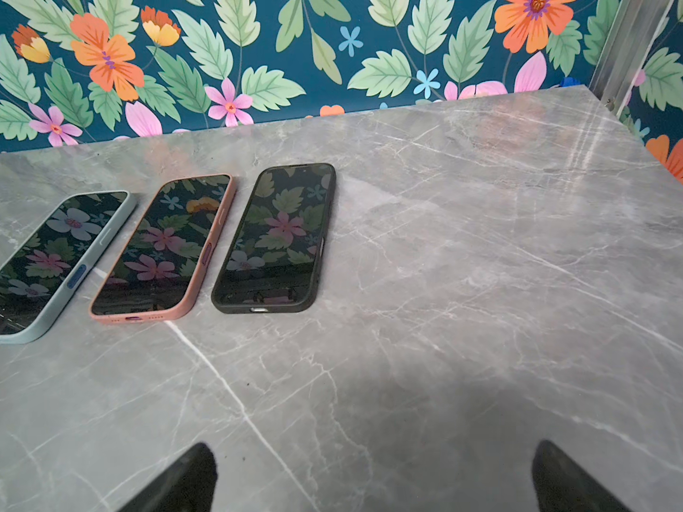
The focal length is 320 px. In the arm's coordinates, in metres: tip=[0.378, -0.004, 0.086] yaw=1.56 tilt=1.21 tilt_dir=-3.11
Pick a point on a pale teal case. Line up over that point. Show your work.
Pale teal case: at (10, 337)
Spot straight below the gripper: (382, 501)
Error right in the picture ≈ -0.247 m
Error up in the picture ≈ 0.090 m
Picture right, in the arm's axes = (cos(yaw), sin(yaw)) = (cos(1.56), sin(1.56)) = (0.011, 1.000)
Picture up, in the arm's axes = (-sin(yaw), cos(yaw)) = (-1.000, 0.011)
Move = error right * picture right + error up * picture up = -0.247 * (0.011, 1.000) + 0.090 * (-1.000, 0.011) = (-0.093, -0.246) m
New position = tip + move = (0.378, -0.004) + (-0.093, -0.246) = (0.285, -0.250) m
Distance to move = sqrt((-0.093)^2 + (-0.246)^2) = 0.263 m
Lined up before moving (within 0.02 m)? 0.263 >= 0.02, so no
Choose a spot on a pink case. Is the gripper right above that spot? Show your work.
Pink case: at (153, 316)
Spot straight below the gripper: (382, 501)
Error right in the picture ≈ -0.150 m
Error up in the picture ≈ 0.099 m
Picture right, in the arm's axes = (cos(yaw), sin(yaw)) = (cos(1.56), sin(1.56)) = (0.011, 1.000)
Picture up, in the arm's axes = (-sin(yaw), cos(yaw)) = (-1.000, 0.011)
Move = error right * picture right + error up * picture up = -0.150 * (0.011, 1.000) + 0.099 * (-1.000, 0.011) = (-0.101, -0.149) m
New position = tip + move = (0.378, -0.004) + (-0.101, -0.149) = (0.277, -0.153) m
Distance to move = sqrt((-0.101)^2 + (-0.149)^2) = 0.180 m
Lined up (within 0.02 m)? 0.180 >= 0.02, so no
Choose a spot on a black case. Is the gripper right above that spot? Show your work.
Black case: at (232, 306)
Spot straight below the gripper: (382, 501)
Error right in the picture ≈ -0.094 m
Error up in the picture ≈ 0.101 m
Picture right, in the arm's axes = (cos(yaw), sin(yaw)) = (cos(1.56), sin(1.56)) = (0.011, 1.000)
Picture up, in the arm's axes = (-sin(yaw), cos(yaw)) = (-1.000, 0.011)
Move = error right * picture right + error up * picture up = -0.094 * (0.011, 1.000) + 0.101 * (-1.000, 0.011) = (-0.102, -0.093) m
New position = tip + move = (0.378, -0.004) + (-0.102, -0.093) = (0.276, -0.097) m
Distance to move = sqrt((-0.102)^2 + (-0.093)^2) = 0.138 m
Lined up (within 0.02 m)? 0.138 >= 0.02, so no
